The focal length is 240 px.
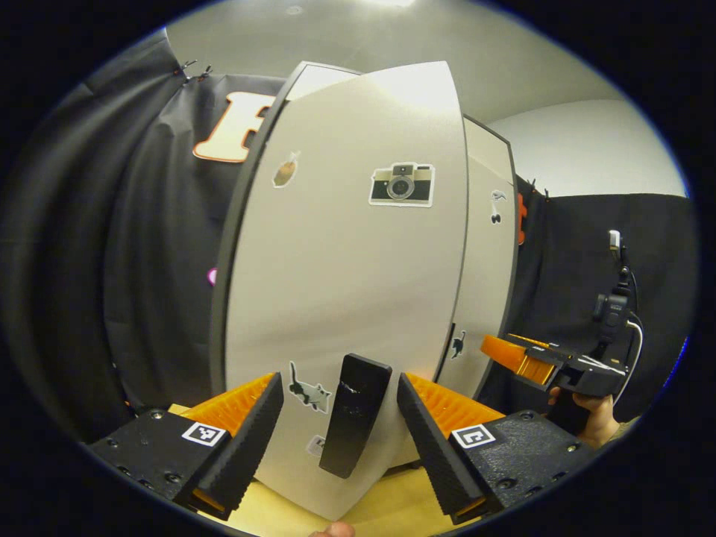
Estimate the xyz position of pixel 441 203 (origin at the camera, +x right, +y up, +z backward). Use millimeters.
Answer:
(53, 47, -139)

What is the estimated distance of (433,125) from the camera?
145 millimetres

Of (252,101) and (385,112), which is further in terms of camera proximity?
(252,101)

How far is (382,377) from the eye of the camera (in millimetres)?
136

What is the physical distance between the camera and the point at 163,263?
0.48 meters

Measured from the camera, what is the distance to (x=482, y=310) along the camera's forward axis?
0.38 metres

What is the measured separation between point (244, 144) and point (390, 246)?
2.141 ft

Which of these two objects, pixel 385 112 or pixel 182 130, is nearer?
pixel 385 112

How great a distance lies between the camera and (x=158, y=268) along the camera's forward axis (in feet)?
1.56

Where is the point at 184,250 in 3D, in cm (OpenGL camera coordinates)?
(-45.3, 5.5, -50.6)

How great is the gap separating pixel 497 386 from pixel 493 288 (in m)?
0.93

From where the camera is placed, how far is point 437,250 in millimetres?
139

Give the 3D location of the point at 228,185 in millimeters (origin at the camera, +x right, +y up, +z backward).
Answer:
(-346, 258, -542)

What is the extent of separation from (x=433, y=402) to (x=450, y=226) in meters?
0.12

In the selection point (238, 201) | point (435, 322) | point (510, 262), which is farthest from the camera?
point (510, 262)

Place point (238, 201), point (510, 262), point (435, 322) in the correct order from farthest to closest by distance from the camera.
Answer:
point (510, 262) → point (238, 201) → point (435, 322)

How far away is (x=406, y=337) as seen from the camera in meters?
0.14

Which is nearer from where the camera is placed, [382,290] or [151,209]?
[382,290]

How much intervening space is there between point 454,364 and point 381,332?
0.974ft

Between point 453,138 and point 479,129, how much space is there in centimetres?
42.9

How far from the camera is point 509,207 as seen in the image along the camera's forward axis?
421 mm

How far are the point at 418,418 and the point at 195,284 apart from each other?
62.6cm

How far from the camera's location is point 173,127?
450 millimetres
